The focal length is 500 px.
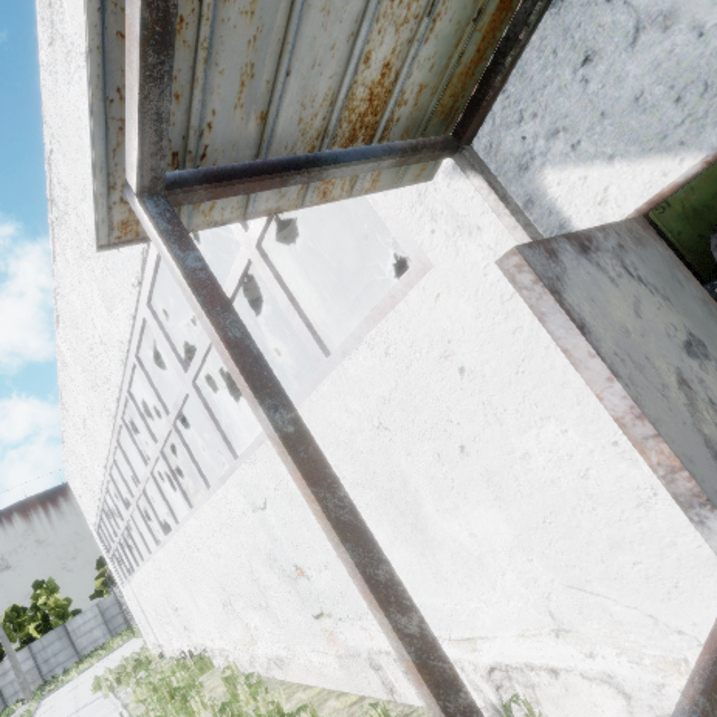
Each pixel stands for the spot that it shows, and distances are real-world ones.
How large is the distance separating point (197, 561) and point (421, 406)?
6975mm

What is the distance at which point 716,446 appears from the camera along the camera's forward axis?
1071mm

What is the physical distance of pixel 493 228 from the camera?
2.31 metres

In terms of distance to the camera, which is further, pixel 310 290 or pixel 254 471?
pixel 310 290

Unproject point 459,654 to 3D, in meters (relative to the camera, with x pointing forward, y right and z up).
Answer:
(3.67, 0.72, -2.16)

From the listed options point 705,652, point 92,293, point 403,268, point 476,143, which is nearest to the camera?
point 705,652

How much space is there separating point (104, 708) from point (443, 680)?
56.7ft

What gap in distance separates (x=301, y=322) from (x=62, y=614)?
55.0m

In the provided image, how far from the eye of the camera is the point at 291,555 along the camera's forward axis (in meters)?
5.28

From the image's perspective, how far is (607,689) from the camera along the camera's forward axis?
2.77 metres

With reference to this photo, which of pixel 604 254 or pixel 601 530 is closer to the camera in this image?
pixel 604 254

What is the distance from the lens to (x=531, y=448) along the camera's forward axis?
2577mm

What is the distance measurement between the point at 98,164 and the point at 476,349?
1.94m

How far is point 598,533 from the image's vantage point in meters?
2.47

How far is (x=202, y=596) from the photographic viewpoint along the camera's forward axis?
9017 mm

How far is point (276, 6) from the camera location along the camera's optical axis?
3.97ft

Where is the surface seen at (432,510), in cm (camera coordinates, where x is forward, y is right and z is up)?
(331, 48, -100)

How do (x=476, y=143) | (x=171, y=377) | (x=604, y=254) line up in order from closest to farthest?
(x=604, y=254) → (x=476, y=143) → (x=171, y=377)

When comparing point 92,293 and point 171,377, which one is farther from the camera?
point 171,377

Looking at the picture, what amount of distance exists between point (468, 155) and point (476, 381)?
1.13 meters

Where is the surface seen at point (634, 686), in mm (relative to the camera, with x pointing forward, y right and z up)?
(2641, 1407, -1689)

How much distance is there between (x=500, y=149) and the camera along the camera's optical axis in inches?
85.0

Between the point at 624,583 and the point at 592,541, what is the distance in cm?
23
